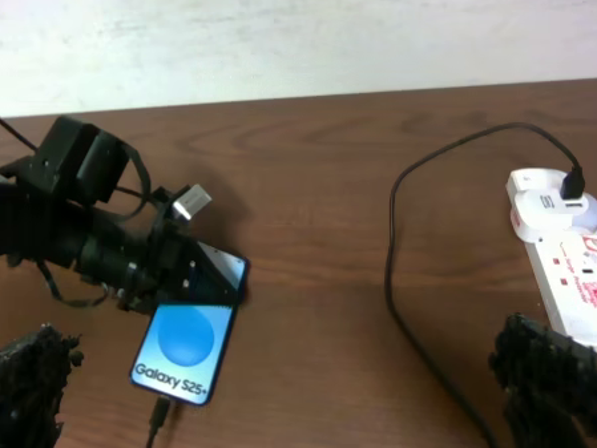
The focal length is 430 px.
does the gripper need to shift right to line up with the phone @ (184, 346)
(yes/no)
no
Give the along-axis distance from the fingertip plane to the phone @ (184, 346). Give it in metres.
0.250 m
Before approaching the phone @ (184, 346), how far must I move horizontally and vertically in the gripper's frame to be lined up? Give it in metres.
0.084 m to the left, then 0.224 m down
